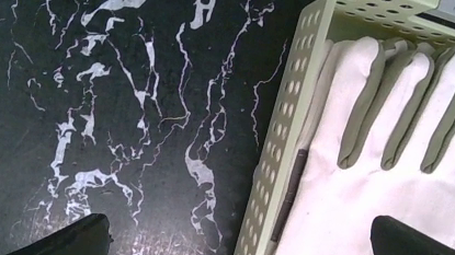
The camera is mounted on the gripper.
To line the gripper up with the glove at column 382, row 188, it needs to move 10 cm to the right.
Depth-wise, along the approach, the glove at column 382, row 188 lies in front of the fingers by 11 cm.
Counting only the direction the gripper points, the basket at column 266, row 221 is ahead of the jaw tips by 6 cm.
